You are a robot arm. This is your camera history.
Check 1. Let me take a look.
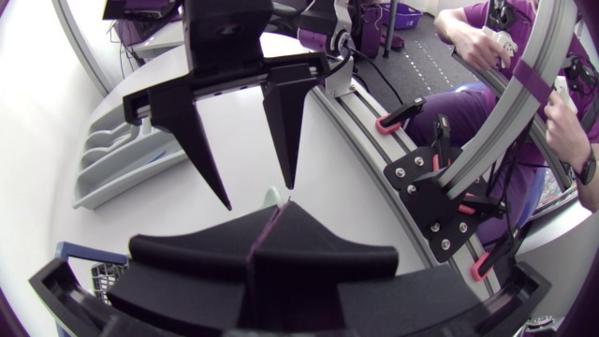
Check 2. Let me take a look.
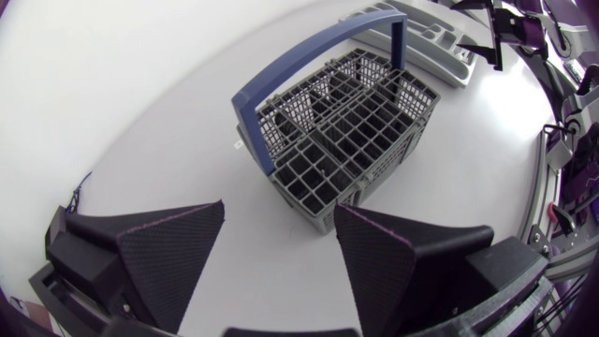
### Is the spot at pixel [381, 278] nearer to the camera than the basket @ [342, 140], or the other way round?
Closer: the spot at pixel [381, 278]

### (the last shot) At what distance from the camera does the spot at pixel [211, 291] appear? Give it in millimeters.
Depth: 258 mm.

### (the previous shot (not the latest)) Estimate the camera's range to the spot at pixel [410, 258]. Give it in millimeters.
237 mm from the camera.

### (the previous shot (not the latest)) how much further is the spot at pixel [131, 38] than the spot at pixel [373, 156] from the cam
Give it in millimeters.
My estimate is 555 mm.

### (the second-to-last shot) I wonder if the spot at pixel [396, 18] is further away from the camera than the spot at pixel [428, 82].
yes

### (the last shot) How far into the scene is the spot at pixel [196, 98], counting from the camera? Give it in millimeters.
Roughly 504 mm.

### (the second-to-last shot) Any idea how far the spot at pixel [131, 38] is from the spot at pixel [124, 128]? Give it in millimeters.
roughly 885 mm

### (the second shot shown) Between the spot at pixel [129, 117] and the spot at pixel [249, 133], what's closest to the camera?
The closer one is the spot at pixel [249, 133].

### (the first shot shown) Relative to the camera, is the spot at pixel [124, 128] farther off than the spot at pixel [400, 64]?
no

